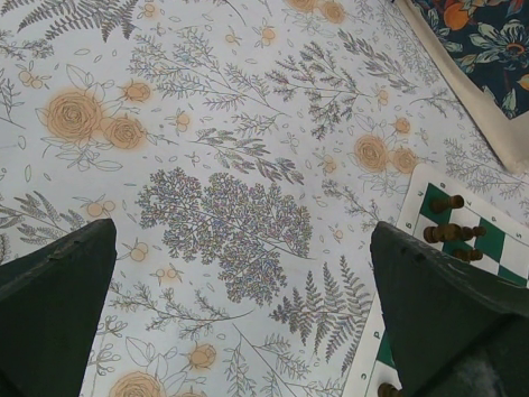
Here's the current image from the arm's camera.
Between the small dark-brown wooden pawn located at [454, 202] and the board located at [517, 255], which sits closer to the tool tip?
Of the small dark-brown wooden pawn located at [454, 202] and the board located at [517, 255], the manipulator's fingertips sit nearer to the small dark-brown wooden pawn.

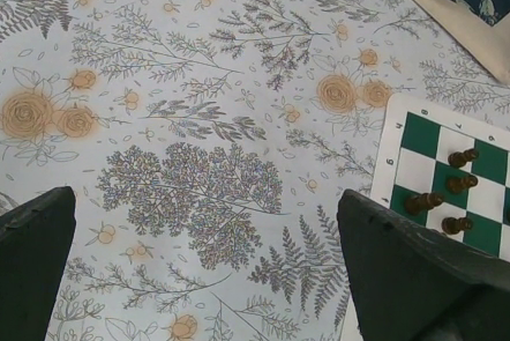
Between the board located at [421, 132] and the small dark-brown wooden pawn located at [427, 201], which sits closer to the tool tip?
Of the board located at [421, 132] and the small dark-brown wooden pawn located at [427, 201], the manipulator's fingertips sit nearer to the small dark-brown wooden pawn.

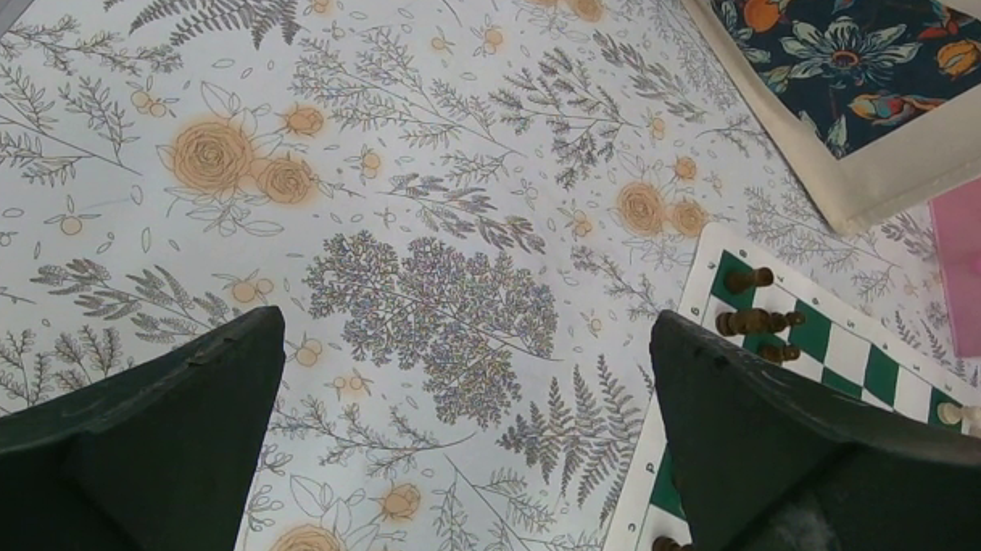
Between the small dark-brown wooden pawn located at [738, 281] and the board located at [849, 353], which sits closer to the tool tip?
Of the small dark-brown wooden pawn located at [738, 281] and the board located at [849, 353], the manipulator's fingertips sit nearer to the small dark-brown wooden pawn.

